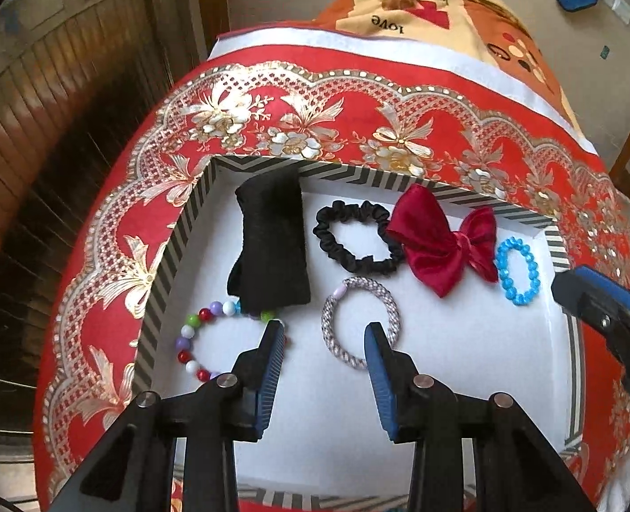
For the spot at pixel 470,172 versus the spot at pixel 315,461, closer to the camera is the spot at pixel 315,461.
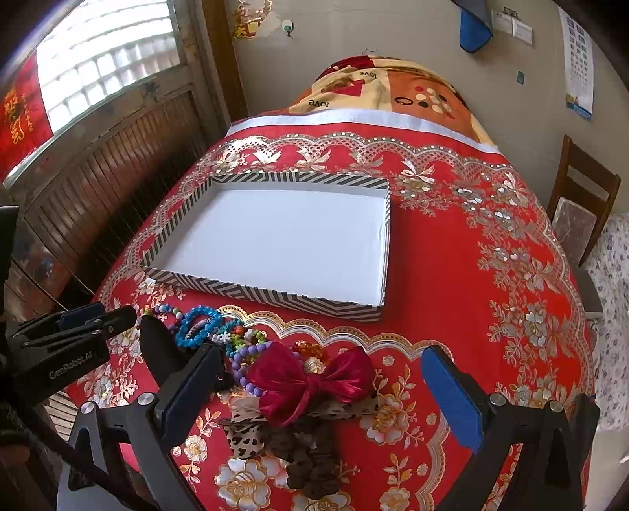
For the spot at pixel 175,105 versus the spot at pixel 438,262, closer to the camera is the spot at pixel 438,262.
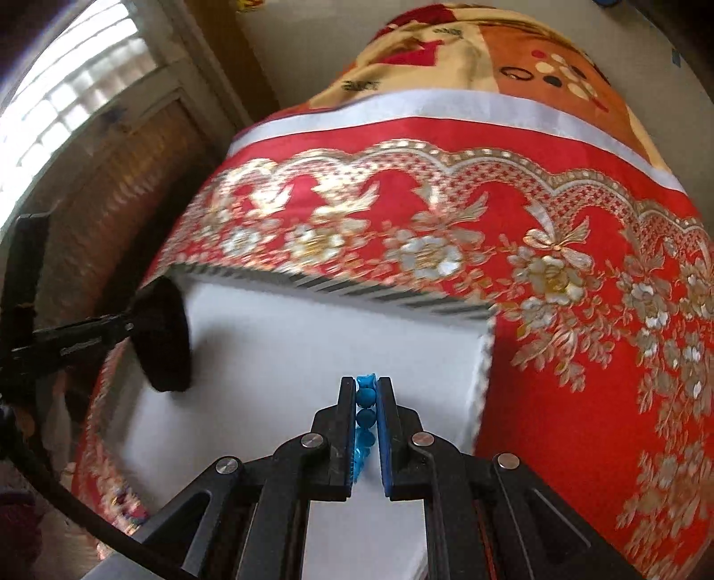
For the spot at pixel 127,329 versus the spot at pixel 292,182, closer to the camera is the spot at pixel 127,329.
